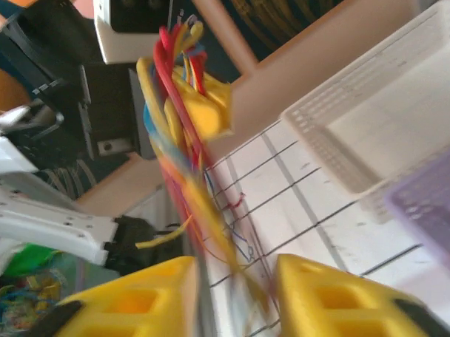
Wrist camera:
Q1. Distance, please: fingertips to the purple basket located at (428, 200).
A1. 33.2 cm.

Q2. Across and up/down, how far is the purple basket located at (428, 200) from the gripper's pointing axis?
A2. Right by 22.6 cm; down by 11.6 cm.

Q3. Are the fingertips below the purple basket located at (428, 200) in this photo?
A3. Yes.

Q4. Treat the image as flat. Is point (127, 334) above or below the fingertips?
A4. Below.

